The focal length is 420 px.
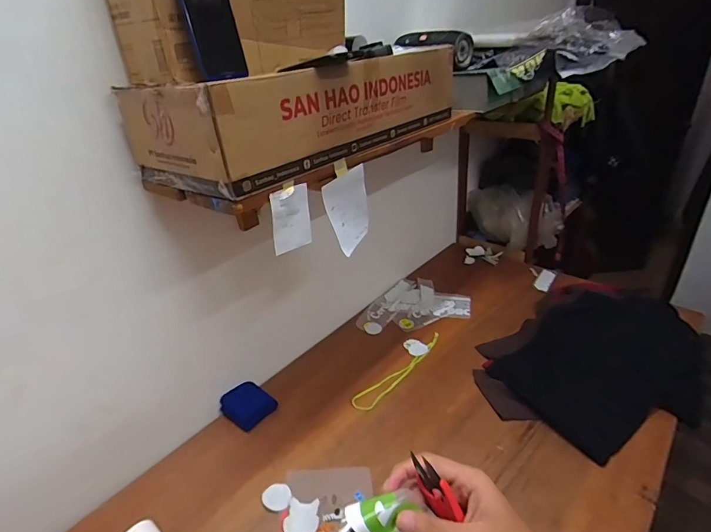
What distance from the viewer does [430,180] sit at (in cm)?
159.7

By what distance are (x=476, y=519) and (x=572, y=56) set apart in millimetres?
1065

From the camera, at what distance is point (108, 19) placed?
68.6 centimetres

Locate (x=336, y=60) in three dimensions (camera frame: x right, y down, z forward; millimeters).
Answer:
(-30, -317, 645)

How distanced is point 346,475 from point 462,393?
382mm

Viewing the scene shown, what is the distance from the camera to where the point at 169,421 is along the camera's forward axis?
1057 mm

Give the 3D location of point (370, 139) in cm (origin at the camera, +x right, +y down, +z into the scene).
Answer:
(2.8, -23.8, 78.5)

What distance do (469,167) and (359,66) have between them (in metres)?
1.124

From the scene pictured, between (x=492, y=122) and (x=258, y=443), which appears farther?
(x=492, y=122)

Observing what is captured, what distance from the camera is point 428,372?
3.932ft

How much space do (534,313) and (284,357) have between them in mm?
794

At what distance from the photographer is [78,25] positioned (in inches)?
26.89

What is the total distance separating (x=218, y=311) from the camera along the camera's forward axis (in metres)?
1.086

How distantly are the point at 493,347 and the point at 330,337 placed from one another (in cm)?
50.1

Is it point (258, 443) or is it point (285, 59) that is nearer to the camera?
point (285, 59)

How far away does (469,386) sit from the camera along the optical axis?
1.132 metres

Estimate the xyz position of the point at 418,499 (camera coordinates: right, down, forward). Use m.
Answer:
(0.053, 0.197, 0.351)

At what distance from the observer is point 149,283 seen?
1.002 meters

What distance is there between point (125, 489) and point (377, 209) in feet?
3.602

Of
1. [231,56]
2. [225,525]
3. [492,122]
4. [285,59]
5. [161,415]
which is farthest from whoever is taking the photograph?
[492,122]

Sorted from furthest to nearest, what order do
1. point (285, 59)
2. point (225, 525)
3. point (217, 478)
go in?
1. point (217, 478)
2. point (225, 525)
3. point (285, 59)

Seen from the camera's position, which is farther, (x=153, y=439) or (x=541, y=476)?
(x=153, y=439)

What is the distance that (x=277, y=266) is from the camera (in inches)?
44.49
